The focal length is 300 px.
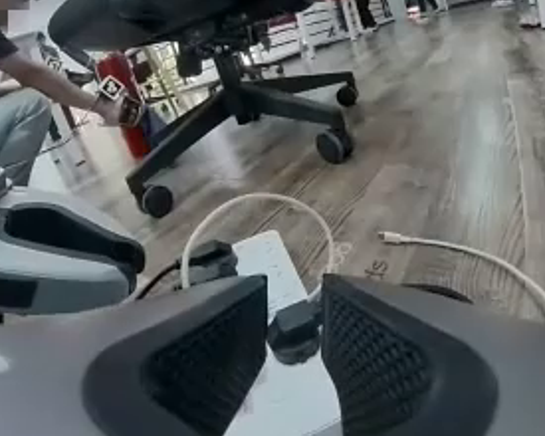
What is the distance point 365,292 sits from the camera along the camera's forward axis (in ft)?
0.324

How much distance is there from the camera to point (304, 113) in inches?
20.20

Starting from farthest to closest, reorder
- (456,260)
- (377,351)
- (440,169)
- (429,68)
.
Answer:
(429,68) > (440,169) > (456,260) > (377,351)

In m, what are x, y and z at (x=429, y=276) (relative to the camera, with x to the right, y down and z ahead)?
(0.137, 0.057, 0.253)

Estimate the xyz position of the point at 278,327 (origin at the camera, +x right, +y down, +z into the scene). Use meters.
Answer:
(0.003, 0.072, 0.201)

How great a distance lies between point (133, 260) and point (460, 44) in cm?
153.6

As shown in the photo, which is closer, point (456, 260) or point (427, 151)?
point (456, 260)

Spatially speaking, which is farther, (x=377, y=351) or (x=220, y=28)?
(x=220, y=28)

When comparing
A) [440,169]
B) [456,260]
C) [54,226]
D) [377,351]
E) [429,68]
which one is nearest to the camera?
[377,351]

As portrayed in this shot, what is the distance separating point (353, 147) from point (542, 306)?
1.372 ft

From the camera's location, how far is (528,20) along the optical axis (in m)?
0.986

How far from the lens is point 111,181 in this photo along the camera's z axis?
3.170ft

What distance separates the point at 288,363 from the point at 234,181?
441 millimetres

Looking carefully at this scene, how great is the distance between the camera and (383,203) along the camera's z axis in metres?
0.369

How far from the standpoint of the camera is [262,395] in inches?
7.57

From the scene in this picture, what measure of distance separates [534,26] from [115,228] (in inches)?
70.62

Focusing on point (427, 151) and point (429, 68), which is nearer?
point (427, 151)

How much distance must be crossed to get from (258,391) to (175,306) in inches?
5.55

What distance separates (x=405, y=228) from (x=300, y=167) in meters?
0.278

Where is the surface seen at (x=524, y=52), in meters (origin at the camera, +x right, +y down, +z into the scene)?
(0.831, -0.490, 0.677)

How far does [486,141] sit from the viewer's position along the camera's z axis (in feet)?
1.255

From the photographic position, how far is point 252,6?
482 millimetres

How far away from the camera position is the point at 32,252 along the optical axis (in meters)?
0.145
